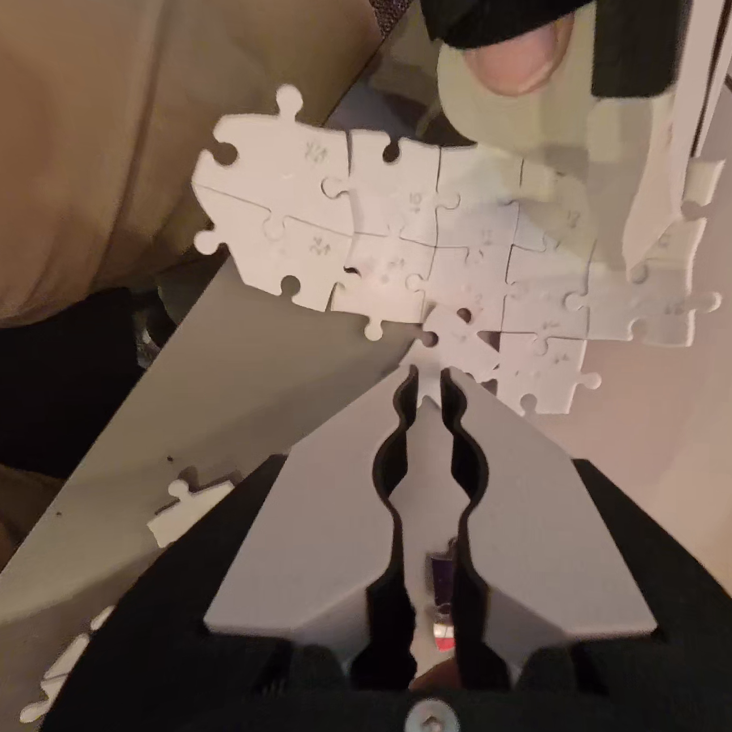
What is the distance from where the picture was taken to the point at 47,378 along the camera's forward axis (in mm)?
304

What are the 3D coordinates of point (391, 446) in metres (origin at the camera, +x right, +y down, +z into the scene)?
(0.006, 0.019, 0.099)

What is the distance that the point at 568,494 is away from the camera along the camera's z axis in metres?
0.079

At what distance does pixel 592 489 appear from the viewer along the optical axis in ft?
0.261

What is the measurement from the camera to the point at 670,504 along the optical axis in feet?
0.551

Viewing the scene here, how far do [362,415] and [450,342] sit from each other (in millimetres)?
57

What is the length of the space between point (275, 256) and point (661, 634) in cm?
12.6

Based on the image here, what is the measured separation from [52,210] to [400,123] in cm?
15.7

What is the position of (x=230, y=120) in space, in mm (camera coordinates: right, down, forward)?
(-30, -57, 122)

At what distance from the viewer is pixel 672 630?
0.177ft

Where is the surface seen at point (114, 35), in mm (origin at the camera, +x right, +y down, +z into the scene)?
(-91, -121, 204)

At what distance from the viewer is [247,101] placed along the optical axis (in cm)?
22.3

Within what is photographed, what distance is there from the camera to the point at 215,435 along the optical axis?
6.11 inches

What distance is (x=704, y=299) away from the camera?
11.4cm

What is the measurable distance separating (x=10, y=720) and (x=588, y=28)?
0.251 metres

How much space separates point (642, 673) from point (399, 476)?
63 millimetres

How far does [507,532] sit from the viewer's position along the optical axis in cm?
7.3
